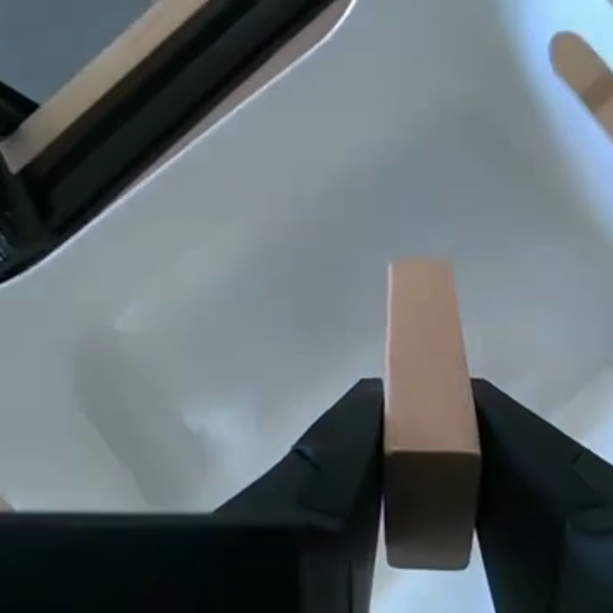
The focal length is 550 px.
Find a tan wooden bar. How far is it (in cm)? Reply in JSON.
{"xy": [423, 368], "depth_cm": 9.6}
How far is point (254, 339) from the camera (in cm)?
19.8
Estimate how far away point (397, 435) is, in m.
0.082
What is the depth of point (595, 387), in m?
0.190
